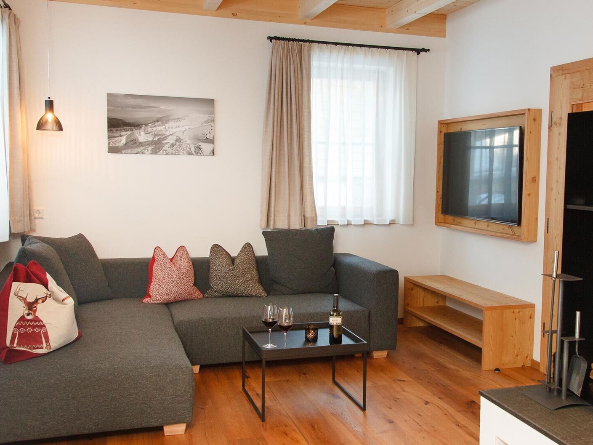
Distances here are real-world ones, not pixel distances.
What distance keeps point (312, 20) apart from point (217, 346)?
2.83m

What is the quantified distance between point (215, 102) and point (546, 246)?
2.83 m

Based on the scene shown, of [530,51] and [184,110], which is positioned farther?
[184,110]

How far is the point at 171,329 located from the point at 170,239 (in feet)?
4.58

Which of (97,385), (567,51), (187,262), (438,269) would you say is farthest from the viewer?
(438,269)

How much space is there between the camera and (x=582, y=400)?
2.69m

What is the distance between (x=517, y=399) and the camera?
107 inches

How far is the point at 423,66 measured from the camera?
19.3 ft

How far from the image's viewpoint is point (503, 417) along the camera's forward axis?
2.69 m

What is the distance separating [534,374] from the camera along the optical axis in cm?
441

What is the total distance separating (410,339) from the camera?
17.9ft

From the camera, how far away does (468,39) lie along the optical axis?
5484 millimetres

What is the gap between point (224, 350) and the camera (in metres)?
4.57

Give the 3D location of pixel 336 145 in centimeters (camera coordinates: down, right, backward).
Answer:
(-66, 35, -567)

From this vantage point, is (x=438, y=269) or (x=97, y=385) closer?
(x=97, y=385)

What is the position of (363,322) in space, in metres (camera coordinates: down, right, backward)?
(0.72, 0.49, -4.76)

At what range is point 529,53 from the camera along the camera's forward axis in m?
4.57

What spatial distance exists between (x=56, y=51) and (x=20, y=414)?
2901mm

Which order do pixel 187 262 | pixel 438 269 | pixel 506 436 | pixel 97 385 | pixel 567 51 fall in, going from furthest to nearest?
pixel 438 269
pixel 187 262
pixel 567 51
pixel 97 385
pixel 506 436

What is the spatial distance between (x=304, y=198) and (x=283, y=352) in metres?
2.19

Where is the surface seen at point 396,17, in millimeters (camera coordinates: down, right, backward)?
(-1731, 846, -5515)

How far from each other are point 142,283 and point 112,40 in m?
1.86

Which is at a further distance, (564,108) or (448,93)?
(448,93)
